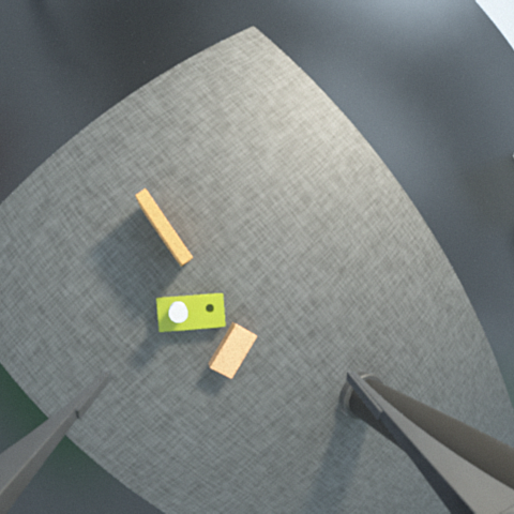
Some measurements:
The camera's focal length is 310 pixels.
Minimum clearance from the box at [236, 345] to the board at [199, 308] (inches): 0.4 in
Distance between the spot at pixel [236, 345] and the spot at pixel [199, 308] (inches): 2.9 in
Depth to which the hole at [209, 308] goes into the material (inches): 0.5 in
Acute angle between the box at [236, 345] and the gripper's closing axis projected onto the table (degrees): 59°
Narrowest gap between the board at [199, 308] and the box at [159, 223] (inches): 1.7 in
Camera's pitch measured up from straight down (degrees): 16°
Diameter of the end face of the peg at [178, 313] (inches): 0.9 in
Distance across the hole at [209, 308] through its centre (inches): 0.5 in
